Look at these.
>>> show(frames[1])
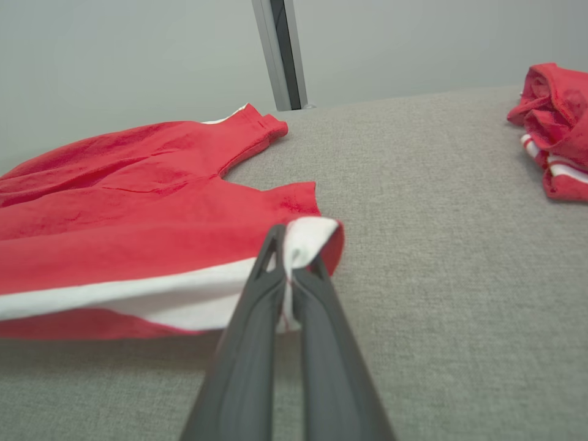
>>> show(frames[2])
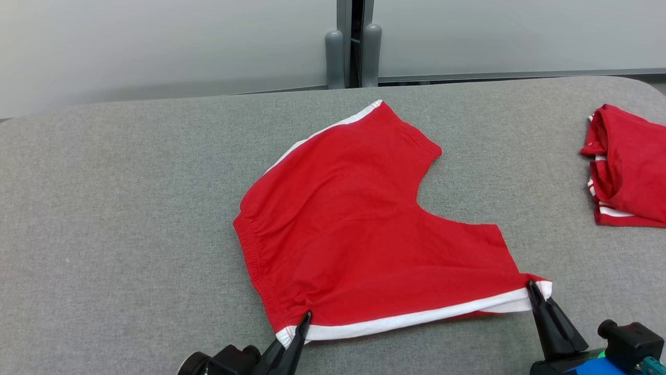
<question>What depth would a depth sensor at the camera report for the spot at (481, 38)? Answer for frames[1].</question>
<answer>623 mm</answer>
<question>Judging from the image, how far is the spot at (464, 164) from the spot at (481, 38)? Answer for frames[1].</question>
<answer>574 mm</answer>
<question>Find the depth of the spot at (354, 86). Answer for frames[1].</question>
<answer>714 mm</answer>
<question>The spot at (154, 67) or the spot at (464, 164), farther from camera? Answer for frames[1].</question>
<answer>The spot at (154, 67)</answer>
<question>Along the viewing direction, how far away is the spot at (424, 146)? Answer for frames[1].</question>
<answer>261 mm</answer>
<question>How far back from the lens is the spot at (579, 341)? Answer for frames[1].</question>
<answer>122 mm</answer>
